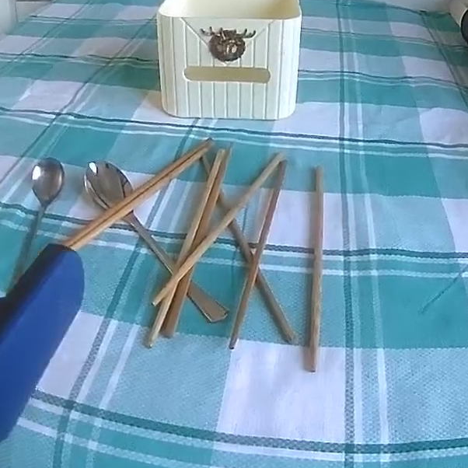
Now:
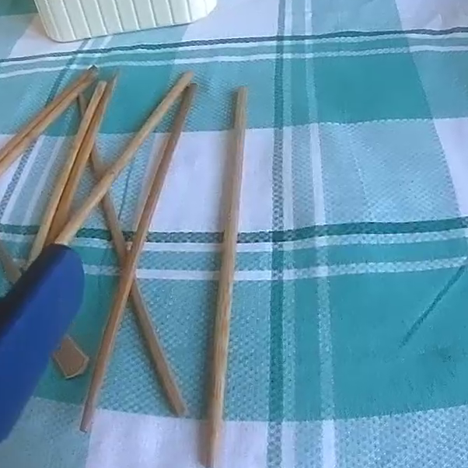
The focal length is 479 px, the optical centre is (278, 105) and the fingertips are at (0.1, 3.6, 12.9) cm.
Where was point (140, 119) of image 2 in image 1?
[250, 178]
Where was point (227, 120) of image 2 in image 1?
[310, 185]
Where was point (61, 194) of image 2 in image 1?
[201, 216]
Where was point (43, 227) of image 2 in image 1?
[189, 235]
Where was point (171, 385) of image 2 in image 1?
[285, 326]
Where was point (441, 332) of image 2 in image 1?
[444, 309]
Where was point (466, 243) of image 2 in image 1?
[459, 266]
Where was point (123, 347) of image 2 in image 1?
[253, 305]
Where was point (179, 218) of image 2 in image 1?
[283, 238]
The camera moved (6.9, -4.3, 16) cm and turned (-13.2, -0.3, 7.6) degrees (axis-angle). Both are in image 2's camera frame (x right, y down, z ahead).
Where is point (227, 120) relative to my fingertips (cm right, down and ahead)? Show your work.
Match in image 1: (310, 185)
Lens distortion: small
Without the rotation = (310, 185) rotated by (13.2, 0.3, -7.6) degrees = (315, 69)
Disparity in x = 315 − 227 = 88 px
Pixels from centre = 315 − 278 = 37 px
Depth = (focal length × move right − pixels from centre × move ahead) / disparity = (479 × 6.9 − 37 × 16) / 88 = (3305.1 − 592) / 88 = 2713.1 / 88 = 30.8 cm
Right of the camera = (x − centre x) × depth / focal length = (227 − 278) × 30.8 / 479 = -3.3 cm
Down from the camera = (y − centre y) × depth / focal length = (120 − 105) × 30.8 / 479 = 1.0 cm
From the fingertips = (right, down, depth) − fingertips = (-3.3, 1.0, 30.8) − (0.1, 3.6, 12.9) = (-3.4, -2.6, 17.9) cm
Would closing now pinch that exact spot? no
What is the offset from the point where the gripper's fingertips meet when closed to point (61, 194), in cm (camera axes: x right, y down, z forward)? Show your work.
Match in image 1: (201, 216)
Lens distortion: too large to triangulate
Depth by eye ≈ 25.4 cm
Right of the camera ≈ -12.6 cm
Down from the camera ≈ 5.2 cm
From the fingertips = (right, down, depth) − fingertips = (-12.6, 5.2, 25.4) − (0.1, 3.6, 12.9) = (-12.7, 1.6, 12.5) cm
Would closing now pinch that exact spot? no
